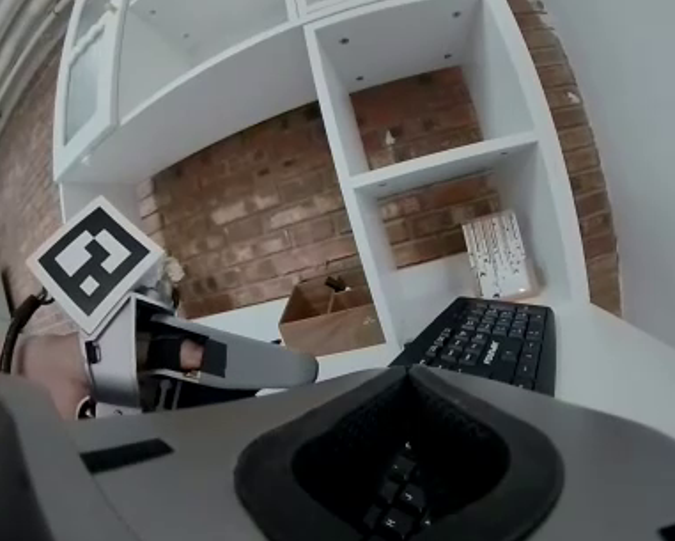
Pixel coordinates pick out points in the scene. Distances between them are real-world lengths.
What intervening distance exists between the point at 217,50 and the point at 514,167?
2.692 ft

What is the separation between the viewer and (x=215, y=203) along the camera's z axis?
30.00 inches

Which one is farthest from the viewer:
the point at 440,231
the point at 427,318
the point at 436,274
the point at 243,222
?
the point at 243,222

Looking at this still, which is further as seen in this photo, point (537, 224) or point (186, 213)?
point (186, 213)

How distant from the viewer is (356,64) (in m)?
0.412

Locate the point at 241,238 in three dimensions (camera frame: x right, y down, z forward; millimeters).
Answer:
(-270, -85, 760)

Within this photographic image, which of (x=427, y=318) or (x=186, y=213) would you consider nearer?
(x=427, y=318)

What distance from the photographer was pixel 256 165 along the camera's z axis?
0.703 meters

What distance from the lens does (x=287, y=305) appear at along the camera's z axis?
0.527 metres

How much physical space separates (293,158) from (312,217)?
0.161m

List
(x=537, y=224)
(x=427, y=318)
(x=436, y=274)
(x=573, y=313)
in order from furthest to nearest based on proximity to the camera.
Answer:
(x=436, y=274)
(x=427, y=318)
(x=537, y=224)
(x=573, y=313)

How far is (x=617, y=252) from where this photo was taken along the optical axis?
1.589 ft

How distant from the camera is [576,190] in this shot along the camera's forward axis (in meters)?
0.488

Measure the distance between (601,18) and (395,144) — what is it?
1.894 ft

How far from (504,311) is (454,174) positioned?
0.937ft

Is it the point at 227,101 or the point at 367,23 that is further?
the point at 227,101

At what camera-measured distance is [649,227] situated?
34.3 centimetres

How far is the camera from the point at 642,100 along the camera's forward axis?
239mm

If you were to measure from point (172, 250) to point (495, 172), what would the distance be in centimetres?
94.4

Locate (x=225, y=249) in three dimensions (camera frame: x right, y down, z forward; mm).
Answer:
(-324, -56, 782)

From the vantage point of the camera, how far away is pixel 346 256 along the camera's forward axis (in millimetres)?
686

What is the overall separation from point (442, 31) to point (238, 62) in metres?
0.350

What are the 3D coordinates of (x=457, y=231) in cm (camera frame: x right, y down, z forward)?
(28.8, -9.2, 59.4)
